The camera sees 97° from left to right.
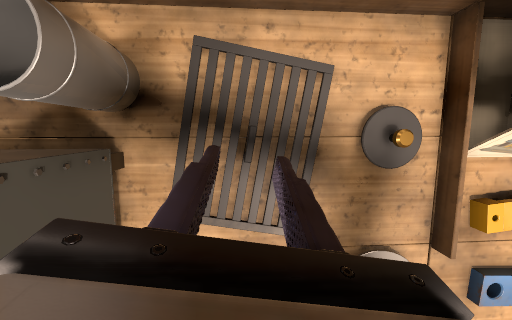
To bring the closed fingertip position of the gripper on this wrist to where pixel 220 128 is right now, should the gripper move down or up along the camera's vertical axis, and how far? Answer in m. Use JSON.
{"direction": "up", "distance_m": 0.045}

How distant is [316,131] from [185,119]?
0.582ft

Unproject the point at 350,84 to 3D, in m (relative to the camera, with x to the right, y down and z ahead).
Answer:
(0.131, -0.105, 0.317)

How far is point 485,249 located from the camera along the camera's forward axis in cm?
36.6

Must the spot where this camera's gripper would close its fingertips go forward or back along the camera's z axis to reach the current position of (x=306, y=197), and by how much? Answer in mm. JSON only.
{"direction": "back", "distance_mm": 69}

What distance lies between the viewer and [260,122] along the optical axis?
12.38 inches

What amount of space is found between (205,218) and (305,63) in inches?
9.86

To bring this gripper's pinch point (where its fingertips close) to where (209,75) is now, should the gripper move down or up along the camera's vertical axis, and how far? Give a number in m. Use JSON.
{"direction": "up", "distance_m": 0.112}

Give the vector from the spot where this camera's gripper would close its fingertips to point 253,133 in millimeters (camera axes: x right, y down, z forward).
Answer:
(5, -36, 79)

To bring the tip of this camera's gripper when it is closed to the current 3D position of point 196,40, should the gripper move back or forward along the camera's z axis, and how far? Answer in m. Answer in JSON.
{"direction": "forward", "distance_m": 0.081}

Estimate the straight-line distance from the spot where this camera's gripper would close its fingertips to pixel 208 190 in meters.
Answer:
0.068

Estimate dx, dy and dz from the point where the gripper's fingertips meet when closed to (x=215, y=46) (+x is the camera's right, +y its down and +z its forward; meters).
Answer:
(-0.044, -0.148, 0.083)

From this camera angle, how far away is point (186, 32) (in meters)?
0.293

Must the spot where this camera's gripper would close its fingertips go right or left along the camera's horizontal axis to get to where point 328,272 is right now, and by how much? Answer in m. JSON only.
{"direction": "right", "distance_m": 0.031}

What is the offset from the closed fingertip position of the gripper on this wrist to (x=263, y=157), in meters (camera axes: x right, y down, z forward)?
(0.018, -0.006, 0.106)

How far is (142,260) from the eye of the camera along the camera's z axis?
0.063 m

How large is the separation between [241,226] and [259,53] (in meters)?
0.236

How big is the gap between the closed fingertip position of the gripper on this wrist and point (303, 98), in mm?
150

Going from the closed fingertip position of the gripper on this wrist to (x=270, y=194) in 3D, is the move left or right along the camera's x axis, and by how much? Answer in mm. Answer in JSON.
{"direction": "right", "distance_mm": 28}

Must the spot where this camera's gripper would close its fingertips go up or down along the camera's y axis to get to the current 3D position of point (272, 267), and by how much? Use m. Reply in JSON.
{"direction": "down", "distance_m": 0.029}
